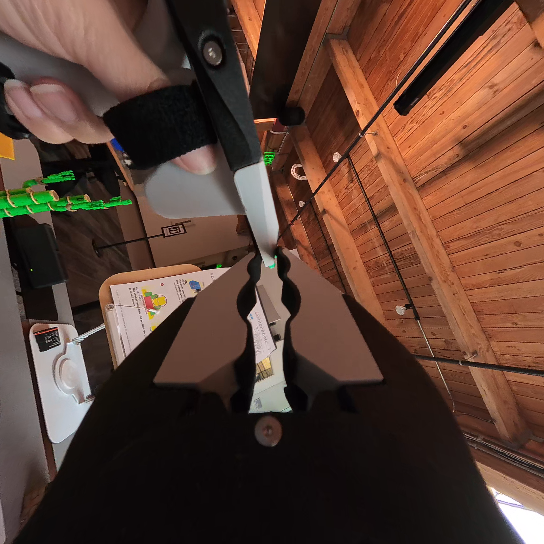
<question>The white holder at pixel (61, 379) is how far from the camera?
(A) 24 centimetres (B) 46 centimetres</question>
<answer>B</answer>
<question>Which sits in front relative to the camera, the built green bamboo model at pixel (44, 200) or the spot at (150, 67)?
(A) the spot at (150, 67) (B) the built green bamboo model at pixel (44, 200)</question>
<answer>A</answer>
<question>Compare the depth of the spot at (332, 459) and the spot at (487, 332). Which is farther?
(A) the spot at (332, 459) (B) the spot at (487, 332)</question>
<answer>B</answer>
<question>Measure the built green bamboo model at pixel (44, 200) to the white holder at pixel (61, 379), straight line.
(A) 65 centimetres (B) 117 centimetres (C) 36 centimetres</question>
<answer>C</answer>
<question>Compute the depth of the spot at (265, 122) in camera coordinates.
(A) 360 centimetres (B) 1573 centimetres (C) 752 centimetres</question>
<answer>A</answer>
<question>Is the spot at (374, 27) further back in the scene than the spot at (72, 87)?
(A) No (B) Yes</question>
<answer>B</answer>
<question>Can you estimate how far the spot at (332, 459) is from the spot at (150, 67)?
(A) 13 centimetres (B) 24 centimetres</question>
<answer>A</answer>
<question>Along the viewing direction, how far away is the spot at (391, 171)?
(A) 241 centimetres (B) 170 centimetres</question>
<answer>A</answer>
